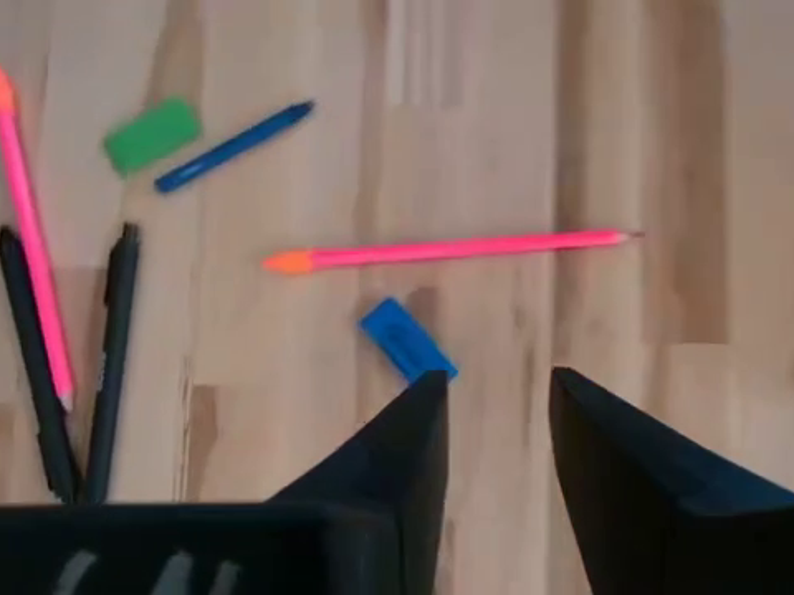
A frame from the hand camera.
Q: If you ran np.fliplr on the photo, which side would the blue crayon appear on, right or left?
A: right
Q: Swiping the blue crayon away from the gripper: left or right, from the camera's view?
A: left
